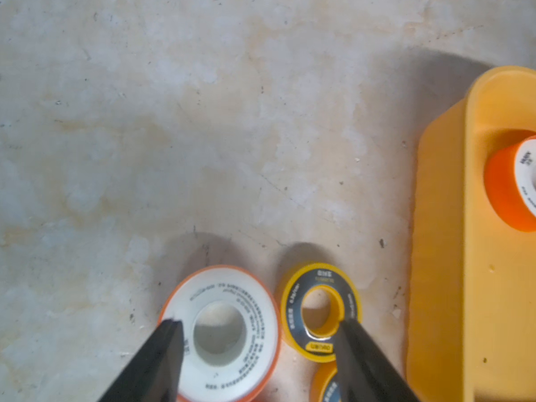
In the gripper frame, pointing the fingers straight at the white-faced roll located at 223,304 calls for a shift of 1 inch to the left and 3 inches down.
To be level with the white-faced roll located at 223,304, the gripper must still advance 3 inches.
